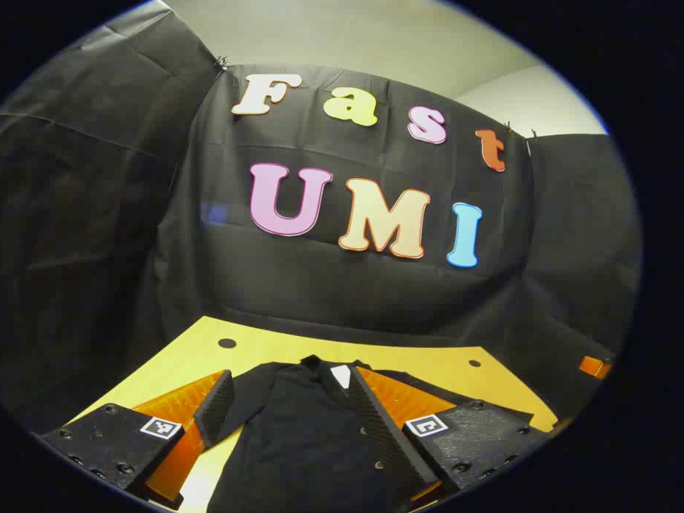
Between pixel column 232, row 235 and pixel column 215, row 358, the greater distance from the camera belongs to pixel column 232, row 235.
The distance between the lens and pixel column 222, row 299 is 0.77 m.
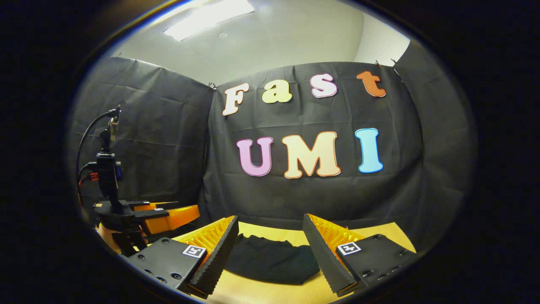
Between the garment at column 270, row 264 and pixel column 353, row 104, the greater distance from the camera belongs to pixel column 353, row 104.
The distance between the lens and pixel column 201, row 191 is 1.11 m.
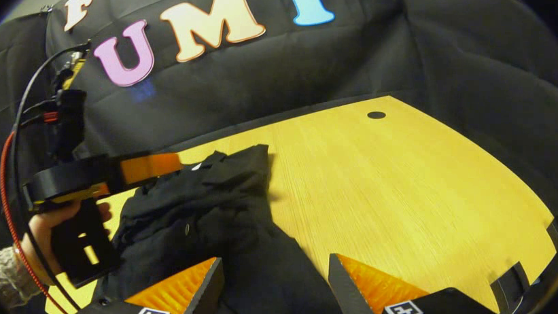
Between the table at column 415, row 189 and pixel column 318, row 56, the greater distance from the camera belongs to pixel column 318, row 56.
The distance between the lens and the garment at column 217, row 216 is 0.34 m.
